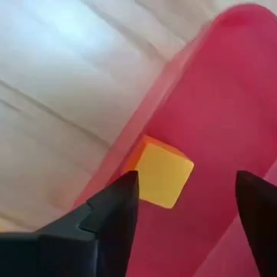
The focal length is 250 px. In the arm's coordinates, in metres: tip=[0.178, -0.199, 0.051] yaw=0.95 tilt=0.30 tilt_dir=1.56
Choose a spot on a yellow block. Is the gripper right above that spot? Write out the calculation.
Yellow block: pixel (161, 182)
Going straight down, the gripper lands at: (170, 164)
Gap right in the picture ≈ -0.005 m
Gap up in the picture ≈ -0.010 m
Picture right, in the arm's axes = (cos(yaw), sin(yaw)) = (cos(0.95), sin(0.95)) = (0.582, 0.813)
Picture up, in the arm's axes = (-sin(yaw), cos(yaw)) = (-0.813, 0.582)
Move = gap right · picture right + gap up · picture up = -0.005 · (0.582, 0.813) + (-0.010) · (-0.813, 0.582) = (0.005, -0.010) m
Target = tip + move = (0.178, -0.199) + (0.005, -0.010) = (0.183, -0.209) m
Distance to move = √(0.005² + (-0.010)²) = 0.011 m
Lined up (within 0.02 m)? 0.011 < 0.02, so yes
